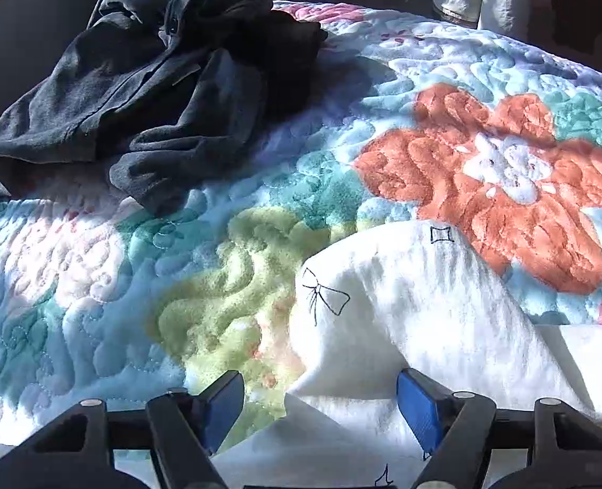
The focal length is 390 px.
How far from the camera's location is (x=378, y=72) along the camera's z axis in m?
0.293

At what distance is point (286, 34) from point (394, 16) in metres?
0.168

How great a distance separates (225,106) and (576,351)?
25.0cm

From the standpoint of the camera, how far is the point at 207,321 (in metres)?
0.194

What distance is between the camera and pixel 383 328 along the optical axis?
138 millimetres

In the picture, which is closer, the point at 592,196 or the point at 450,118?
the point at 592,196

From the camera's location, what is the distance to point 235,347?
18.4cm

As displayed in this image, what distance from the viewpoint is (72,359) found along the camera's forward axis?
0.191m

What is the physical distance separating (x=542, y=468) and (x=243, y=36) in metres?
0.313

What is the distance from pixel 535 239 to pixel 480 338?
0.096 metres

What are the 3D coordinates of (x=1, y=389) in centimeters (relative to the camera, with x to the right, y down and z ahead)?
(-19.6, 8.5, 18.7)

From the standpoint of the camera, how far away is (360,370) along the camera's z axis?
0.137 metres

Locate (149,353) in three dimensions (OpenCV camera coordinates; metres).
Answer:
(-0.079, 0.055, 0.188)

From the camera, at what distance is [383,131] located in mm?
253

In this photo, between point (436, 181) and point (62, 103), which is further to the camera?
point (62, 103)

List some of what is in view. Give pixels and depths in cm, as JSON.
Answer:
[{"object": "floral quilted bed", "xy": [498, 171], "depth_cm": 22.0}, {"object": "crumpled dark grey garment", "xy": [154, 96], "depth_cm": 26.5}]

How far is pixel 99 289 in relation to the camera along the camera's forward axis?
21.3 cm

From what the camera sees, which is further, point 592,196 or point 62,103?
point 62,103
